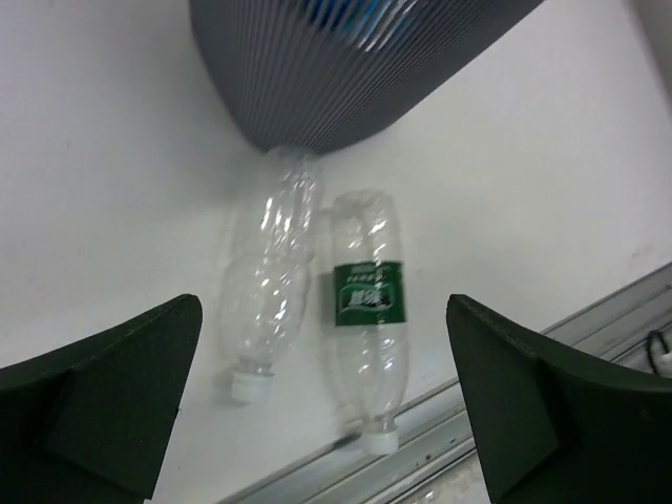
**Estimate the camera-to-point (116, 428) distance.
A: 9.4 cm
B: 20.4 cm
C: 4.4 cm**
A

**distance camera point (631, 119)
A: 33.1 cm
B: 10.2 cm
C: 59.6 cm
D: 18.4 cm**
C

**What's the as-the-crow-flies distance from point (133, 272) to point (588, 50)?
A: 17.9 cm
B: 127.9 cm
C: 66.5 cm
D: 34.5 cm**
C

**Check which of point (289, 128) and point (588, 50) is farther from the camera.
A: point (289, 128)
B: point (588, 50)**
B

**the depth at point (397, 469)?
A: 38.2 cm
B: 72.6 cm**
A

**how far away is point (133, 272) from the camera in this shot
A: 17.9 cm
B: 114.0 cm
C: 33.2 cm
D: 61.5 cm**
C

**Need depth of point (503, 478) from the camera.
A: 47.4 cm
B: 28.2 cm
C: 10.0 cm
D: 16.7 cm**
C

